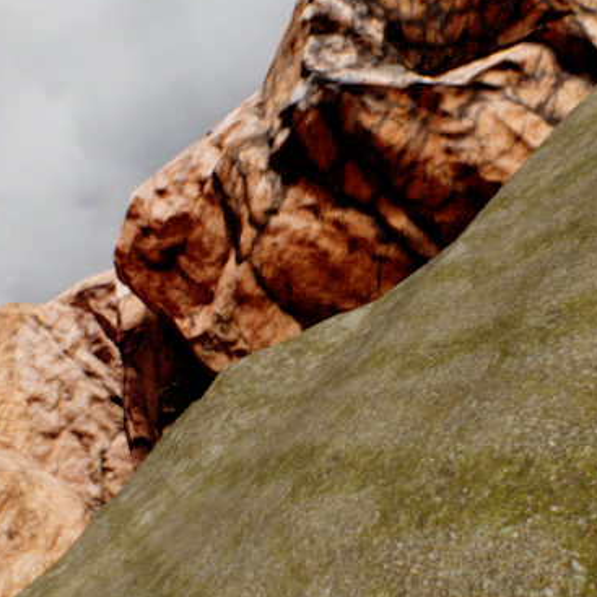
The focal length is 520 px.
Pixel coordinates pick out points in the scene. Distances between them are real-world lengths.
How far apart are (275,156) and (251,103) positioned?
7.22m

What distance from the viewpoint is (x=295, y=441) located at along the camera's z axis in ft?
37.3

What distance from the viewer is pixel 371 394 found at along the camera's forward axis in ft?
33.8

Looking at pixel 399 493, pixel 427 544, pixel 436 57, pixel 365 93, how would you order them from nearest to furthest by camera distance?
1. pixel 427 544
2. pixel 399 493
3. pixel 365 93
4. pixel 436 57

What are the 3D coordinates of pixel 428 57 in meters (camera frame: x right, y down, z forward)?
(5.66, -10.13, 22.79)

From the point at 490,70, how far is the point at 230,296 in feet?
48.1

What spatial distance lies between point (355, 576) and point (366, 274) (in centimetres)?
1761

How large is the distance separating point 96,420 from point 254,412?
4137cm

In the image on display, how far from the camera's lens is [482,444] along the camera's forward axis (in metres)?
5.85

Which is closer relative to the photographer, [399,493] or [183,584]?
[399,493]

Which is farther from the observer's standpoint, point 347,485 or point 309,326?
point 309,326

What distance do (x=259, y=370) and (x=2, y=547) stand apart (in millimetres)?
13113

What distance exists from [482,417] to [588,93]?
17.9 meters

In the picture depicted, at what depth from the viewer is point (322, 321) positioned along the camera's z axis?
77.8ft

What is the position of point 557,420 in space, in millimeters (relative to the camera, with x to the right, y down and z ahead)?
(2802, 1316, 5203)

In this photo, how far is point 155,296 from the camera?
101 feet

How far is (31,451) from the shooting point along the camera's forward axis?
190 feet

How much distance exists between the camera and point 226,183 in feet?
86.5

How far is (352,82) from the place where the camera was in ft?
71.2

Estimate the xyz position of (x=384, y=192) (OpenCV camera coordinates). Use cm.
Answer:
(363, -426, 2161)

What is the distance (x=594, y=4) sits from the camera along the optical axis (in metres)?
19.4

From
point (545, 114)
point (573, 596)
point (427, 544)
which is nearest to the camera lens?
point (573, 596)

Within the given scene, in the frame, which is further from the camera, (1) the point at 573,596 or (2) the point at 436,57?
(2) the point at 436,57
